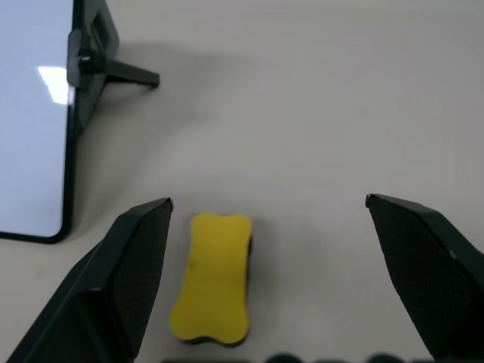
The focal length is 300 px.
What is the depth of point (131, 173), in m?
0.188
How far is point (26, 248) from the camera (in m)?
0.167
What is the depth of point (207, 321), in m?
0.141
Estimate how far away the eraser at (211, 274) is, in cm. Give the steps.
True span ≈ 6.3 cm
Edges: (208, 341), (215, 214)
Span in the image = √((215 - 208)² + (341 - 214)²) = 127 px
Distance from the camera = focal length · true span / span in the image = 300 · 6.3 / 127 = 14.9 cm
